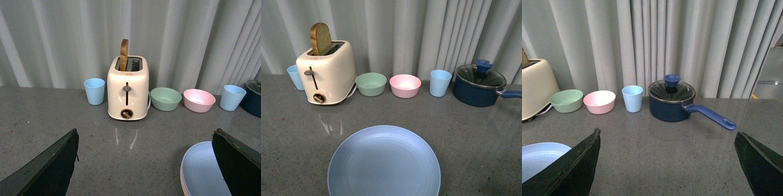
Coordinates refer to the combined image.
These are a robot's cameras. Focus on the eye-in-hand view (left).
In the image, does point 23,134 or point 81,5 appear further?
point 81,5

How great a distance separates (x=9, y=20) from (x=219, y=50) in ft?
2.597

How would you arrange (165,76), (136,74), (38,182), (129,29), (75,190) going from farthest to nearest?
(165,76)
(129,29)
(136,74)
(75,190)
(38,182)

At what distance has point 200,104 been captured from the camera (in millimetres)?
586

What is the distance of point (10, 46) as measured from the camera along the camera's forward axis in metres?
0.629

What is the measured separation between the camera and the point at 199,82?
0.736m

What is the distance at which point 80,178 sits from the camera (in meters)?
0.371

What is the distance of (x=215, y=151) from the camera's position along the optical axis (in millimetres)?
96

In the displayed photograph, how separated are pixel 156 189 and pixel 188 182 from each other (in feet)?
0.240

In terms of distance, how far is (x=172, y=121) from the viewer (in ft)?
1.848

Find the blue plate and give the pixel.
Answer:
(204, 172)

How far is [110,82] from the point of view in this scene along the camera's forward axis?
0.483 meters

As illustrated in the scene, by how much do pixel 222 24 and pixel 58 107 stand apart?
0.677 m

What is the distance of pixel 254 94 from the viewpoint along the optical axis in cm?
59.0

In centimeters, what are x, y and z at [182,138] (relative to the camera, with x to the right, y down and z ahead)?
(15.8, 11.5, 49.4)

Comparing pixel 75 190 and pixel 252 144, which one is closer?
pixel 75 190

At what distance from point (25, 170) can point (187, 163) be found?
0.394 m

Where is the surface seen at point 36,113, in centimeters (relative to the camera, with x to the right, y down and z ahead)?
(-33.5, 4.9, 57.6)
